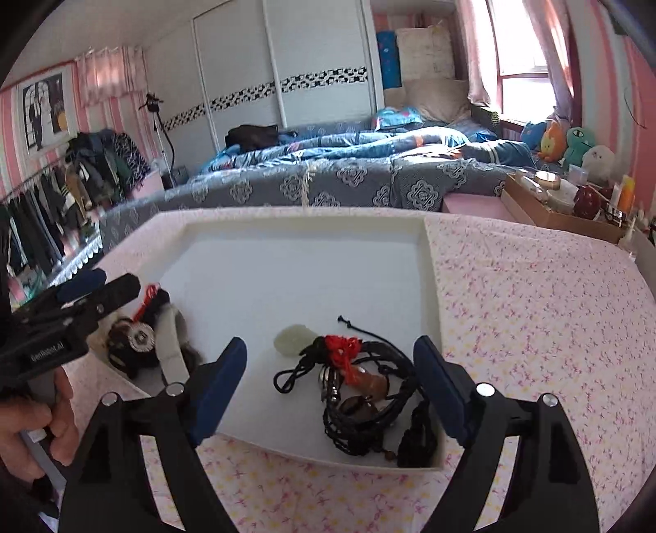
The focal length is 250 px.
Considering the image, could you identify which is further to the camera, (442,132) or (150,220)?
(442,132)

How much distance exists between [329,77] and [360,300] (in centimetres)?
262.8

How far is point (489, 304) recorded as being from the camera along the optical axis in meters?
0.20

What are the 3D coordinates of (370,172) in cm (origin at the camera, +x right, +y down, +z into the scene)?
(11.1, -26.3, 64.6)

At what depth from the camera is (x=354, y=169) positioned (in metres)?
0.66

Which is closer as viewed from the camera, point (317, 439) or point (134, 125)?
point (317, 439)

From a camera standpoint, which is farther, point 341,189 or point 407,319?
point 341,189

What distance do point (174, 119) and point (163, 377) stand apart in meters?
3.65

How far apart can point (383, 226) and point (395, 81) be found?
2635mm

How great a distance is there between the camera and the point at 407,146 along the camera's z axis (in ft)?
3.67

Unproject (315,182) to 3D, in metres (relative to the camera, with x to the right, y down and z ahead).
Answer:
(-0.038, -0.244, 0.678)

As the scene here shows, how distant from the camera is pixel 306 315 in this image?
216mm

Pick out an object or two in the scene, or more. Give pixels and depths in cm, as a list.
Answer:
- round studded disc [140, 336]: 15.4 cm
- pale stone [293, 338]: 19.6 cm
- quilt [533, 312]: 17.8 cm

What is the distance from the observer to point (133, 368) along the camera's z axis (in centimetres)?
16.3

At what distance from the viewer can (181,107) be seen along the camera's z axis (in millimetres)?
2336

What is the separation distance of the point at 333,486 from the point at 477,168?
0.74 metres

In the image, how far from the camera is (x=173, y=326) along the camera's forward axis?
17.4 centimetres

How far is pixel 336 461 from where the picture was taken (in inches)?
4.67
